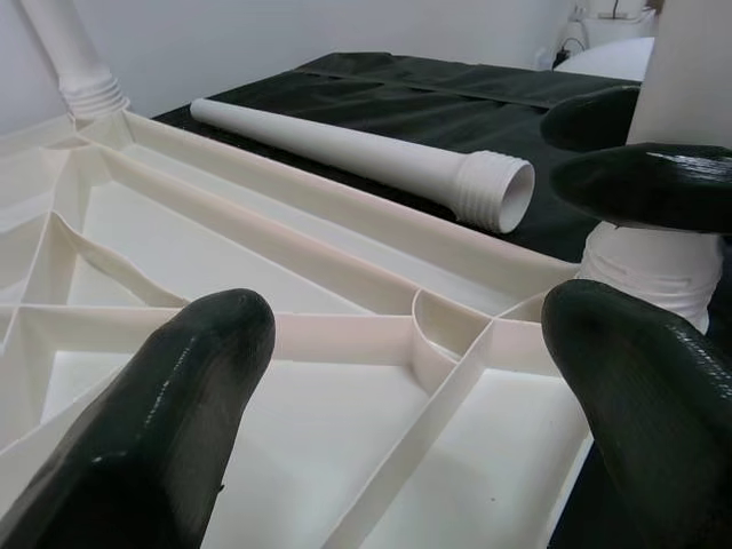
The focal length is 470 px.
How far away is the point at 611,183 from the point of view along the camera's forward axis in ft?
0.465

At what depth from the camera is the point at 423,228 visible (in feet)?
0.805

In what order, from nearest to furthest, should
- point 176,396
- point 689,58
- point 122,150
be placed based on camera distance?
point 176,396 → point 689,58 → point 122,150

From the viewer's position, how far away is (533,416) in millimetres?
167

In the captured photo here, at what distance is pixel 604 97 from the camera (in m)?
0.174

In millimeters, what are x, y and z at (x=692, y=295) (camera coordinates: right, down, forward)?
(125, 8, 175)

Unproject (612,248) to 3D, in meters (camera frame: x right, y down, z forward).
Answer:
(0.097, -0.010, 0.180)

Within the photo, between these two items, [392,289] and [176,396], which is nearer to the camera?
[176,396]

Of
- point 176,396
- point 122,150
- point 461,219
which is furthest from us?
point 122,150

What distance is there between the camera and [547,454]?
15.5 cm

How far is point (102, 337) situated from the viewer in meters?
0.195

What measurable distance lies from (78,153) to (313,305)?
0.868 ft

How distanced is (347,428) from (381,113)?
375 mm

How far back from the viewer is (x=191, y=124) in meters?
0.486

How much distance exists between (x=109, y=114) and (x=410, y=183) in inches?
11.81

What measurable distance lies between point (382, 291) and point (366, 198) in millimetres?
69

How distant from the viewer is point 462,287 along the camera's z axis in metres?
0.233

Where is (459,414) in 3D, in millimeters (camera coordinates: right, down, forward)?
(34, 52, 172)

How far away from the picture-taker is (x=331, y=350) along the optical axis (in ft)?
0.649

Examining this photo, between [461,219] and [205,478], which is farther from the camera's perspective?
[461,219]

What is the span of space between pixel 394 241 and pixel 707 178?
156 mm

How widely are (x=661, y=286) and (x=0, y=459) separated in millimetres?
236

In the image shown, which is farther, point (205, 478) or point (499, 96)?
point (499, 96)
